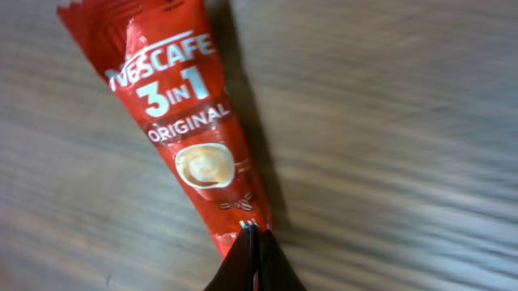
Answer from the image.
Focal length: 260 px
> Is the packet on the gripper's line, within 3 cm? Yes or no?
no
> Depth of the packet from the viewer?
~7.1 cm
